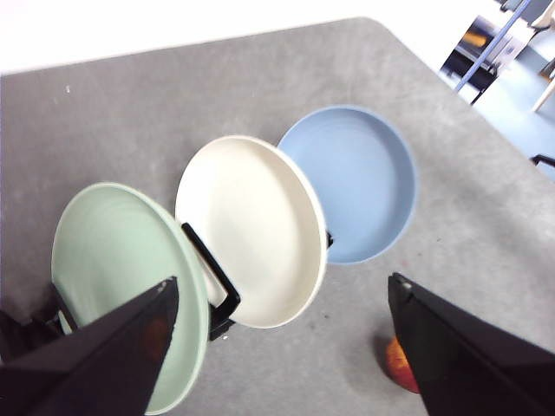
- Determine the displacement, expressed in the gripper frame, that brings the fingertips to the red apple.
1: 13.3 cm left, then 26.2 cm down, then 24.6 cm forward
2: 13.3 cm right, then 26.2 cm up, then 24.6 cm forward
3: 13.3 cm right, then 26.2 cm down, then 24.6 cm forward
4: 13.3 cm left, then 26.2 cm up, then 24.6 cm forward
- 3
- How much more must the gripper move forward for its fingers to be level with the green plate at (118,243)?
1: 22.1 cm
2: 11.4 cm
- 1
- In order to align with the green plate, should the arm translate left or right?
1: right
2: left
- 2
